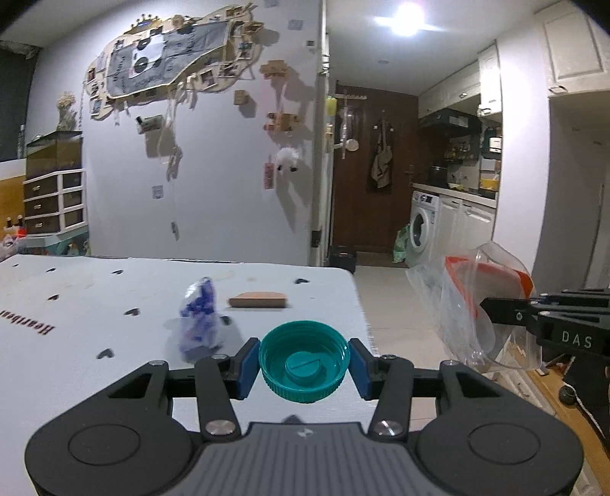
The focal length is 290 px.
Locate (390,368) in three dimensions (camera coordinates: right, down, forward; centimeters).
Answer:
(3.1, 3.2, 9.6)

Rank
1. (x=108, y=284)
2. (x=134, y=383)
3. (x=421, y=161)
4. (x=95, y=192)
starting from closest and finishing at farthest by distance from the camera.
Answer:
(x=134, y=383) → (x=108, y=284) → (x=95, y=192) → (x=421, y=161)

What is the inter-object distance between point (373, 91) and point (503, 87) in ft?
6.253

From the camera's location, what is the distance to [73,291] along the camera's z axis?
1.486ft

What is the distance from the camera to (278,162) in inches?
39.33

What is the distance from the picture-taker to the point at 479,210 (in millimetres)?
1590

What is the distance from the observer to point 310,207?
1104 millimetres

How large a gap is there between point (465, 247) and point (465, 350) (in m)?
1.950

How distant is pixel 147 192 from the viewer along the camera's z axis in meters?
1.090

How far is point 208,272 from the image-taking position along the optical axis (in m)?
0.580

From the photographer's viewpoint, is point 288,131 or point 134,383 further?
point 288,131

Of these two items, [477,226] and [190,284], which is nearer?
[190,284]

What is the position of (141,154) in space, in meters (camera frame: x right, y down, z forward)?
(-0.723, -0.550, 1.025)

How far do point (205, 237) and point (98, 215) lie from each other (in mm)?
627

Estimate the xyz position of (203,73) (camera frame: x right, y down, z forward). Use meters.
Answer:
(-0.416, -0.840, 0.891)

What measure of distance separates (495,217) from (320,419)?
1664mm

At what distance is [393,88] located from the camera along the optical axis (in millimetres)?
2505

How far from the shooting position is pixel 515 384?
3.525 ft

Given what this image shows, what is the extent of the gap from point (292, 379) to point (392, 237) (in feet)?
10.719

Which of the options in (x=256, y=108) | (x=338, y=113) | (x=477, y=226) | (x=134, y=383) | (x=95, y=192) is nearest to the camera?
(x=134, y=383)

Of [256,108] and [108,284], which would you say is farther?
[256,108]

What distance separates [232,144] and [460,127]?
7.486ft

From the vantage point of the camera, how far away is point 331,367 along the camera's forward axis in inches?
5.68
